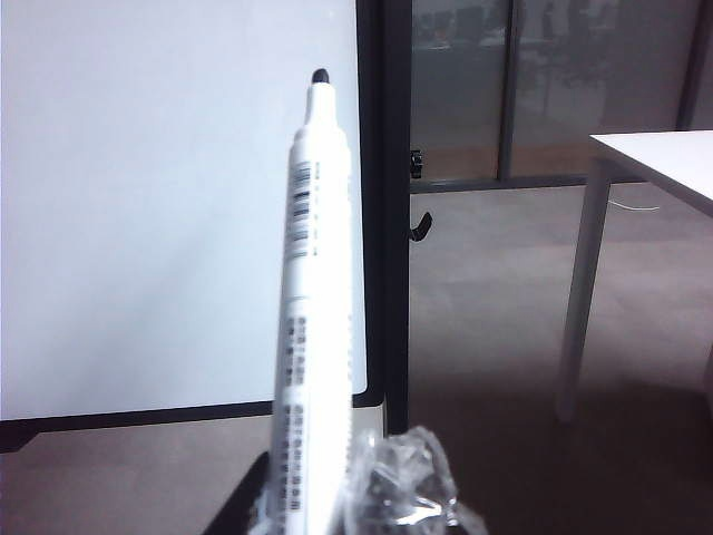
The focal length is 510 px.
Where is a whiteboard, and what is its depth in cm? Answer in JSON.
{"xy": [154, 112], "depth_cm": 36.5}
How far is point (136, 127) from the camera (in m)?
0.37
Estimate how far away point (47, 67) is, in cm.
34.7
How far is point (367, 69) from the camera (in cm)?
36.0
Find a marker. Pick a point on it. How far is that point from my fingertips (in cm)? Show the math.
Where the fingertips would meet: at (315, 463), depth ≈ 9.6 cm
Marker: at (313, 376), depth ≈ 9.4 cm
Forward = object depth − fingertip depth = 9.4 − 9.6 = -0.2 cm
Right of the fingertips ≈ 0.0 cm
Down from the fingertips ≈ -1.7 cm
Straight-line distance = √(forward² + right² + down²) = √((-0.2)² + 0.0² + (-1.7)²) = 1.7 cm
